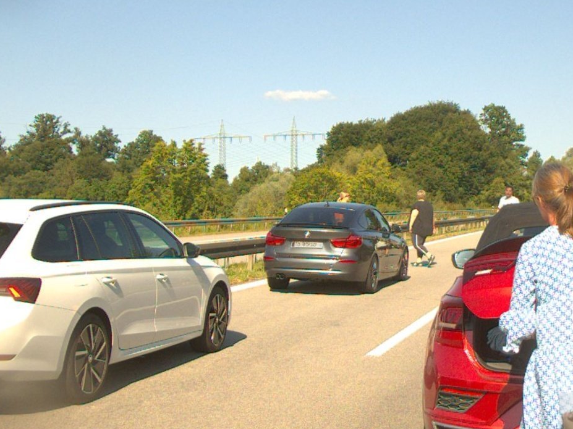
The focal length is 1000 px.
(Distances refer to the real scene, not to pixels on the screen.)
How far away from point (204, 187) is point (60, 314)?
6838 cm

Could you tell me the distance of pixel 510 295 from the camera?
13.9 ft

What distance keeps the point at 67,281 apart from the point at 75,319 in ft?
0.87

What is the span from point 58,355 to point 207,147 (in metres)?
68.1

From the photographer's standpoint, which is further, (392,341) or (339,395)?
(392,341)

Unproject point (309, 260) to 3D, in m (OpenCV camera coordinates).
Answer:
(0.37, 0.72, 16.18)

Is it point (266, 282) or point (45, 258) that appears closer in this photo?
point (45, 258)

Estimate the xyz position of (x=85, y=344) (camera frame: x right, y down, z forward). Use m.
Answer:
(-1.50, 0.93, 7.62)

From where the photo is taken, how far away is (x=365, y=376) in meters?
8.80

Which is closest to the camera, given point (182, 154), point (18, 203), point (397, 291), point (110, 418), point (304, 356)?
point (110, 418)

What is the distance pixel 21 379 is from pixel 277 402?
1.89m

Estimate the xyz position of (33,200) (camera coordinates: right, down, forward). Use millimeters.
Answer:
(-2009, -110, 8082)

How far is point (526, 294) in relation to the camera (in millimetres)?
3944

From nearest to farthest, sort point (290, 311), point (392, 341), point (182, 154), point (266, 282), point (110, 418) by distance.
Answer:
point (110, 418)
point (392, 341)
point (290, 311)
point (266, 282)
point (182, 154)

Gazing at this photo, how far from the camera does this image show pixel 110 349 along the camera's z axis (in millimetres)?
7808

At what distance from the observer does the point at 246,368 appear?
915 centimetres

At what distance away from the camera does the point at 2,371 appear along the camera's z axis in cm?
675

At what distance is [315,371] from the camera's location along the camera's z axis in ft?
29.7

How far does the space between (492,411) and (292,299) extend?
35.7 feet

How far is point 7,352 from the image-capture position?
675cm

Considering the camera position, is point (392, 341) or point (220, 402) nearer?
point (220, 402)

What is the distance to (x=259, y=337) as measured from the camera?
11.2 meters

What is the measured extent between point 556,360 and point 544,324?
0.16m
